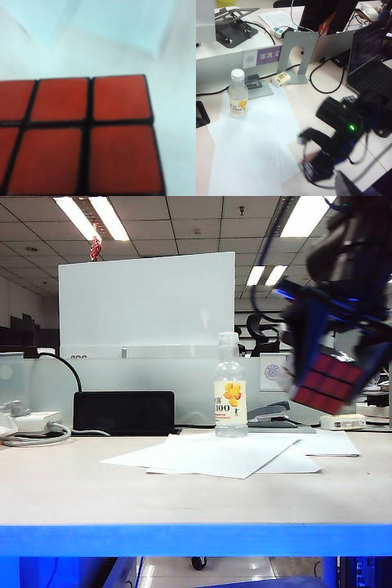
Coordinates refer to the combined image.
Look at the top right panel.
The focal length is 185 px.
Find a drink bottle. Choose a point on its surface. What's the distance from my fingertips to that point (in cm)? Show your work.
Where the fingertips would meet: pixel (262, 172), depth ≈ 9.5 cm
Drink bottle: pixel (238, 94), depth ≈ 60.9 cm
Forward = object depth − fingertip depth = 60.9 − 9.5 = 51.4 cm
Right of the fingertips ≈ -13.0 cm
Down from the fingertips ≈ -5.2 cm
Total distance = √(forward² + right² + down²) = √(51.4² + (-13.0)² + (-5.2)²) = 53.3 cm
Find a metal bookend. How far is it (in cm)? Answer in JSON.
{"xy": [297, 51], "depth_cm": 106.9}
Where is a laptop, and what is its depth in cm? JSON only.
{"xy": [371, 61], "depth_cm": 105.6}
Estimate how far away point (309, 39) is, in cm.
77.9
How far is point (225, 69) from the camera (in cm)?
72.2
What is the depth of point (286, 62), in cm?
84.8
